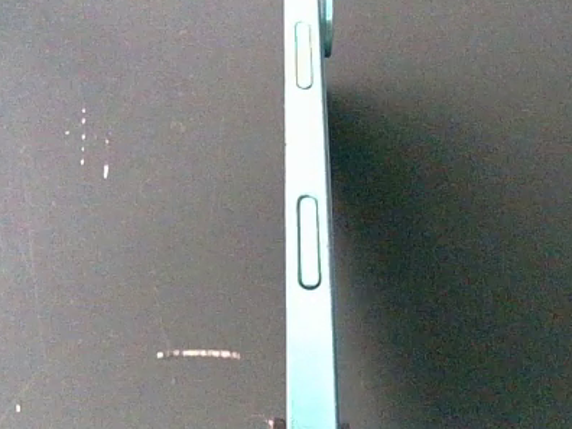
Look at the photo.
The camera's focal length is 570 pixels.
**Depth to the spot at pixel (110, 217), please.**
24.9 centimetres

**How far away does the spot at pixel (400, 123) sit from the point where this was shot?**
17.3 centimetres

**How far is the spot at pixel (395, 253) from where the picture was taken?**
16.4 centimetres

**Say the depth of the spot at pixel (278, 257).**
18.9 centimetres

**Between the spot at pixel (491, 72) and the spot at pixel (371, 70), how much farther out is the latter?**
2.5 centimetres

